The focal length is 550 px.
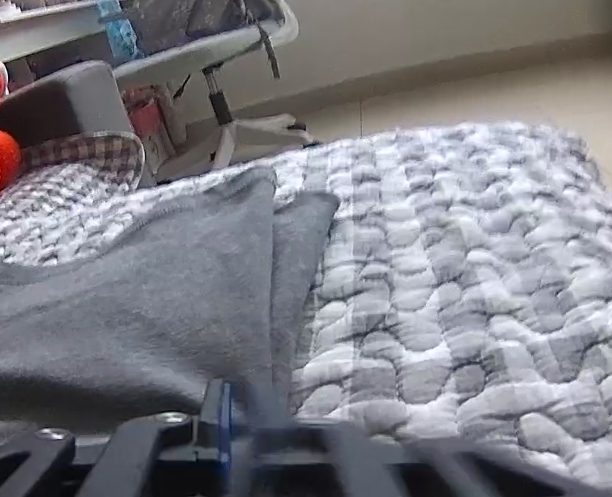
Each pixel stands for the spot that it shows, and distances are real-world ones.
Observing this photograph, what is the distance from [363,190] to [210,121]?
204.5 cm

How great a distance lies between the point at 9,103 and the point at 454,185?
0.831m

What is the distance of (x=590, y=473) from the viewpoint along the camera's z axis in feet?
0.402

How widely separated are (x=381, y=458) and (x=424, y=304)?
132 millimetres

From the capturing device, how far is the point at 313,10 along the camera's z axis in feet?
7.199

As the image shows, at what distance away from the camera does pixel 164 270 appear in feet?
0.800

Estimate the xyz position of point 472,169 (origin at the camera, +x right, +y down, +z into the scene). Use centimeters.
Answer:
(10.0, -4.7, 31.8)

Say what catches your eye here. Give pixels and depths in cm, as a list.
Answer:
- grey cloth (102,310): 22.8 cm

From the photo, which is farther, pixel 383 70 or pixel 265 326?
pixel 383 70

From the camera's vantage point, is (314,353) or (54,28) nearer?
(314,353)

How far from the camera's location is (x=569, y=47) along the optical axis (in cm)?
209.8

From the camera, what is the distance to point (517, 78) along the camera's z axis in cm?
201.1

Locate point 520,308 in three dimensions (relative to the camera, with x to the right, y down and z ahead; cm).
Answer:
(7.9, 2.1, 19.2)

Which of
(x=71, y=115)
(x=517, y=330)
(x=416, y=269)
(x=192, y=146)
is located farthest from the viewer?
(x=192, y=146)

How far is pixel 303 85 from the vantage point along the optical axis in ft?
7.718

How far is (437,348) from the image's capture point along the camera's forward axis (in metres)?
0.184

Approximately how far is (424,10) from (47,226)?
2082 millimetres

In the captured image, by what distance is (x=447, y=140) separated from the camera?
0.377 m
